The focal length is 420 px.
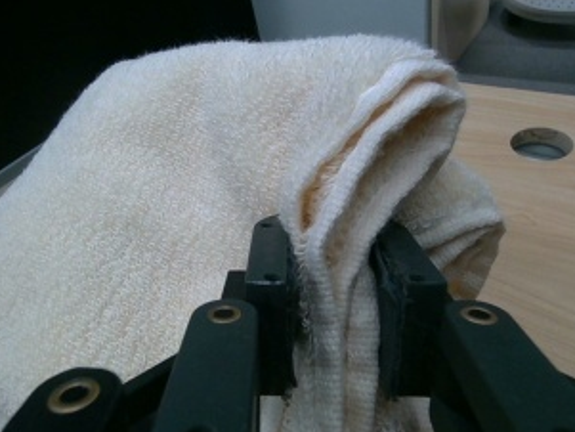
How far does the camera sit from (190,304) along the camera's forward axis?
11.1 centimetres

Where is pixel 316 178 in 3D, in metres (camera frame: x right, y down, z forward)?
(0.006, -0.008, 0.092)

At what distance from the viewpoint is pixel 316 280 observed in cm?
8.5

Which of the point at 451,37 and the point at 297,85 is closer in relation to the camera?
the point at 297,85

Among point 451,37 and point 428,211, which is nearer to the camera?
point 428,211

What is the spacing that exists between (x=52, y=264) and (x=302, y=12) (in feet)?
5.355

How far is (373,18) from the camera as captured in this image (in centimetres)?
145.6

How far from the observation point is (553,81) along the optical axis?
140.7 centimetres

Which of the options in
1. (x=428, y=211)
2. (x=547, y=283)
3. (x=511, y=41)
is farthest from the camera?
(x=511, y=41)

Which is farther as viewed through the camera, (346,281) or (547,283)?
(547,283)

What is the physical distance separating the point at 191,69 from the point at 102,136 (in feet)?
0.133

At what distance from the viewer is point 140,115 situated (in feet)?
0.477

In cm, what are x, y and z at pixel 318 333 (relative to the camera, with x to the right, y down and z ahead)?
(0.6, 2.4, 8.5)

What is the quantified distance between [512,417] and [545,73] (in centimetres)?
173.1

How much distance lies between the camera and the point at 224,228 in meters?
0.118

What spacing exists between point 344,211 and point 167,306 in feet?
0.187

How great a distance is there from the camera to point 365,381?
8.6 cm

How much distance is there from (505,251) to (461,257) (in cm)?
21.8

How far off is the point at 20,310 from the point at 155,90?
83 millimetres

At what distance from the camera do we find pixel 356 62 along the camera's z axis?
0.095m

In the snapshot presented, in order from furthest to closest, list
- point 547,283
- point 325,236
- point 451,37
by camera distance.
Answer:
point 451,37
point 547,283
point 325,236

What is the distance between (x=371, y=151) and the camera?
86 millimetres

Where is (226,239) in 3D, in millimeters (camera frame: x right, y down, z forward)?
(-17, 7, 117)
